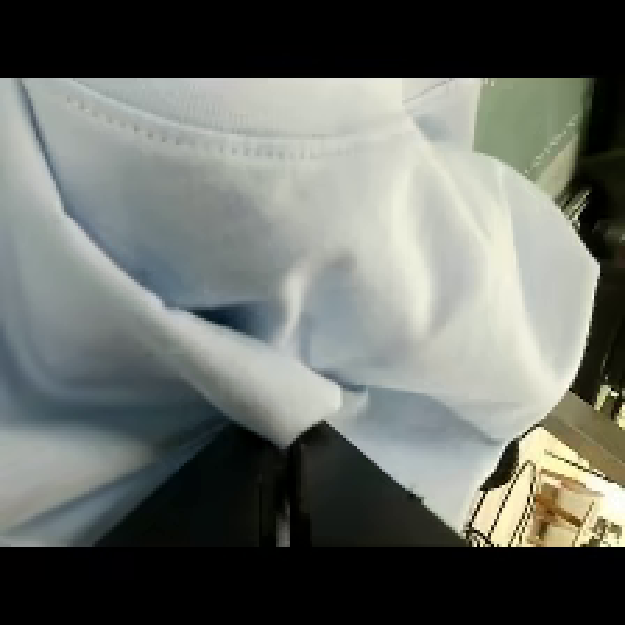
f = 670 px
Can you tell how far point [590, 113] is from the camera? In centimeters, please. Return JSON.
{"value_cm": 53.5}

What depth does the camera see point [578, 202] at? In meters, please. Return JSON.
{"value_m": 0.572}

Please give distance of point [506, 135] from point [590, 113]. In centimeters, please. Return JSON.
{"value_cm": 17.9}

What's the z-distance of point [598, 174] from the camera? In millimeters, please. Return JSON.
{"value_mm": 571}

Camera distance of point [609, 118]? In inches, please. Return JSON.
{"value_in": 21.0}

